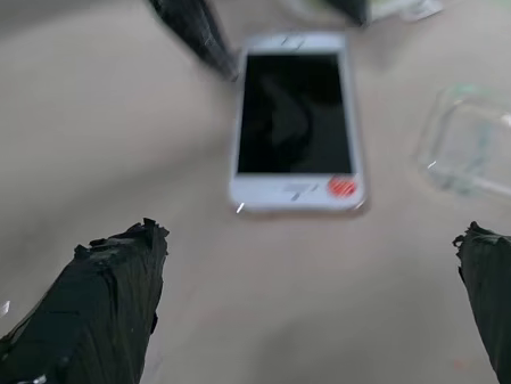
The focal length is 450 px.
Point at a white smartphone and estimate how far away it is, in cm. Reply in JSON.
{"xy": [296, 158], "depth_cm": 19.3}
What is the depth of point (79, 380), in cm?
6.1
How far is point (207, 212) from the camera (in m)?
0.18
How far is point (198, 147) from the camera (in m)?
0.20
